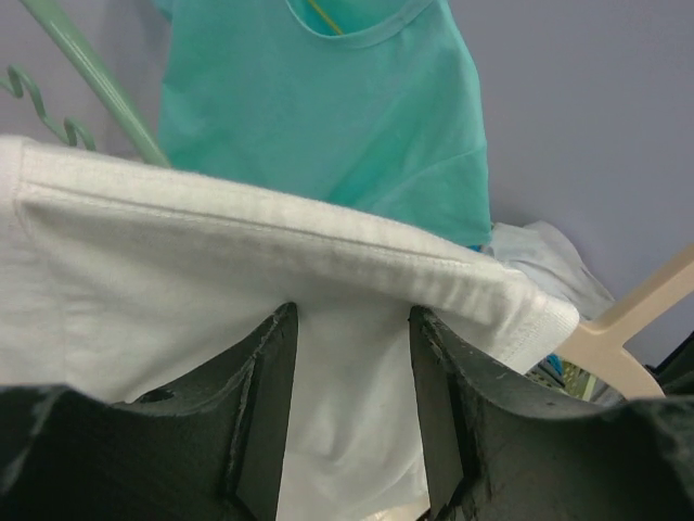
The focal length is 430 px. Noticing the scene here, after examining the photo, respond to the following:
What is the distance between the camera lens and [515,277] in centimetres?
13.2

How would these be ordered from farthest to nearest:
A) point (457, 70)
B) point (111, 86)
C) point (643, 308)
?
point (457, 70), point (111, 86), point (643, 308)

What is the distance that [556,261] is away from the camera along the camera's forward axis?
28.42 inches

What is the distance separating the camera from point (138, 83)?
2.141 ft

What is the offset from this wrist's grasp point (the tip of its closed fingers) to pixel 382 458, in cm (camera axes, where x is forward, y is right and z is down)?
(3.8, 1.2, 6.9)

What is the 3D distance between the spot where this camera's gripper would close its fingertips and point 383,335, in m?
0.015

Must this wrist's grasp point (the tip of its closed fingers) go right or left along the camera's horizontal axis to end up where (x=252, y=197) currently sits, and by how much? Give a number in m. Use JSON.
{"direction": "left", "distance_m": 0.029}

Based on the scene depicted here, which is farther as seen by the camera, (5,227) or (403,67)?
(403,67)

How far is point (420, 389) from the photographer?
5.07 inches

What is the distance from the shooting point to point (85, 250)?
0.405 ft

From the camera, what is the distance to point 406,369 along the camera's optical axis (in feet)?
0.535

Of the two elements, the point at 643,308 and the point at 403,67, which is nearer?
the point at 643,308

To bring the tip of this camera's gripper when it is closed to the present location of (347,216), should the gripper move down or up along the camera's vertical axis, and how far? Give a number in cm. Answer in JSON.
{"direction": "up", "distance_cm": 3.2}

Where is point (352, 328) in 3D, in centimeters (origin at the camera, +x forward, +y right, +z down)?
(15.6, 0.0, 2.5)

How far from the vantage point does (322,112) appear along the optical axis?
0.445 m

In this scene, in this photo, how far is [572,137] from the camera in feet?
2.250

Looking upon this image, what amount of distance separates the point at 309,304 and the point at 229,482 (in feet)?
0.260

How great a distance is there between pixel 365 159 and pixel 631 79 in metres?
0.448

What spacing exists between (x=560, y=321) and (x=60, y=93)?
72.6 cm

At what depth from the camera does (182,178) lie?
11.6 cm

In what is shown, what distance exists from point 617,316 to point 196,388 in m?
0.146

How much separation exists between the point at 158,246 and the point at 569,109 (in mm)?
720

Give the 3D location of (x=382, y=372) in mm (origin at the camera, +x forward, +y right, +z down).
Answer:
(166, 12, 44)

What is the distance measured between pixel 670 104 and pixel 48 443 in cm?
75.3

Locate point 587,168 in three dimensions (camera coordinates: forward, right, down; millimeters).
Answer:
(690, 385, -152)

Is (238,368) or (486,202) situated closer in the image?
(238,368)

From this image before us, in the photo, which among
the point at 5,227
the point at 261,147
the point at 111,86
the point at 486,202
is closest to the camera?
the point at 5,227
